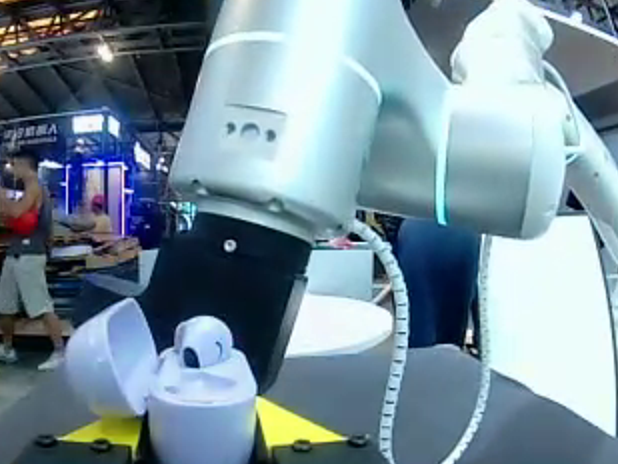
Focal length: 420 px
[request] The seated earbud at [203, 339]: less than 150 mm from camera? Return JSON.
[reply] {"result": true}
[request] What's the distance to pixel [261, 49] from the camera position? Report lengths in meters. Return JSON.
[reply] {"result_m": 0.180}
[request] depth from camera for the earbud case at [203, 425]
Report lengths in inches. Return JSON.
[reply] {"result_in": 3.3}
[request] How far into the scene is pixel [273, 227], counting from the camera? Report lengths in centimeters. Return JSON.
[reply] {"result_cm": 18.5}
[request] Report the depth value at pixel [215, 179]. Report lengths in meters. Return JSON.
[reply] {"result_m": 0.176}
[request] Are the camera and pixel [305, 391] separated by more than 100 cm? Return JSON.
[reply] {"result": false}
